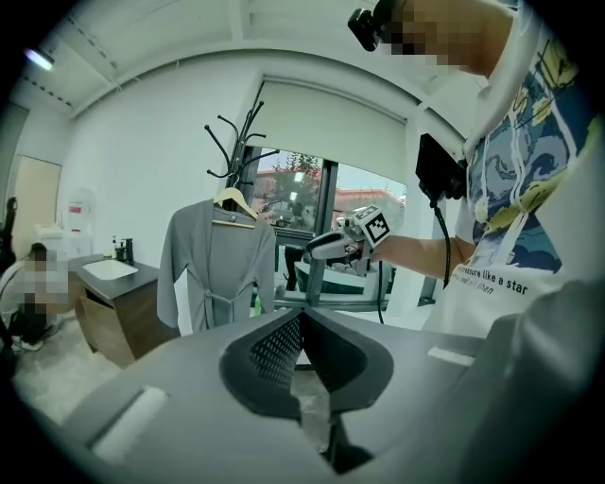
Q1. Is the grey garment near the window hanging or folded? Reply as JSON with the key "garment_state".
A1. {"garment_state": "hanging"}

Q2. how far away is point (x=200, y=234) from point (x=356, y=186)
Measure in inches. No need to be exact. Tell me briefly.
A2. They're about 47 inches apart.

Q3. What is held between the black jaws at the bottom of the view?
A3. Nothing

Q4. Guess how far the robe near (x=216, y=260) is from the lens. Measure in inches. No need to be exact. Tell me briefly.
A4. It's roughly 22 inches from the lens.

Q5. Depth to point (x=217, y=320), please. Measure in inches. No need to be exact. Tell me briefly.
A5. I'd say 22 inches.

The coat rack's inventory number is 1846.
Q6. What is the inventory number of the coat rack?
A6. 1846

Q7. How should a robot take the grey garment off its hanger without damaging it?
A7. Support the hanger and ease the garment off one shoulder at a time, without tugging on the fabric.

